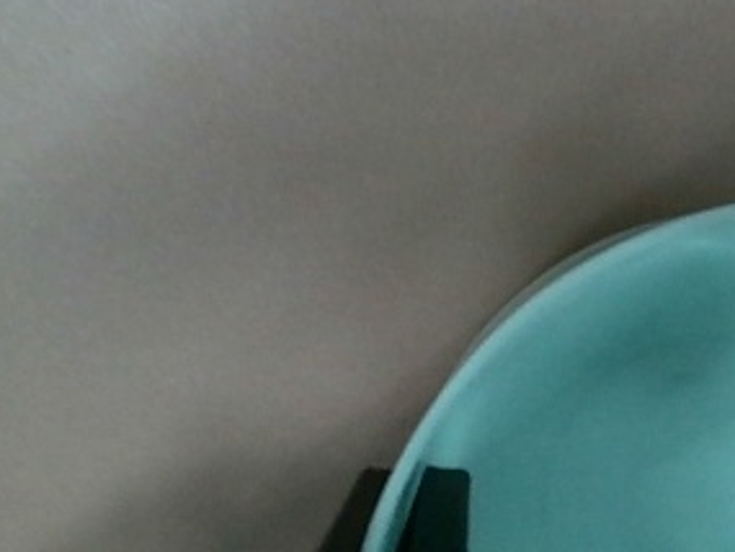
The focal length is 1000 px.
Operator: So which is further, pixel <555, 305> or pixel <581, 542>?
Robot: pixel <581, 542>
Operator: How far off is pixel <52, 310> from whoever took this picture (centimetres)? Roughly is fine. Don't use digits.
Robot: seventeen centimetres
Operator: Can you tell if pixel <1, 390> is more than 30 centimetres away from the camera? Yes or no?
Robot: no
Operator: Depth comparison between pixel <352, 550> and pixel <94, 305>: which is farther?
Robot: pixel <94, 305>
Operator: If I'm looking through this camera, how far away is pixel <713, 264> (centimetres)? Roughly is fine. Don't use digits.
Robot: sixteen centimetres
